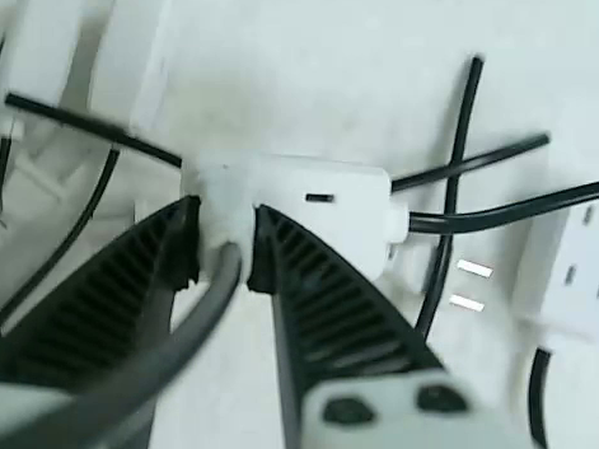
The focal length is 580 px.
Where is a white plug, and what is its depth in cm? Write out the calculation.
Position in the image: (572, 270)
Edges: (551, 349), (591, 203)
Apparent size = sqrt((591 - 551)**2 + (349 - 203)**2) = 151 px
True size ~ 5.6 cm
Depth = focal length * true size / apparent size = 580 * 5.6 / 151 = 21.5 cm
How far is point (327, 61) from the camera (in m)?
0.239
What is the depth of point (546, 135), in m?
0.232
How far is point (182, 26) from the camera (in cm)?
24.4
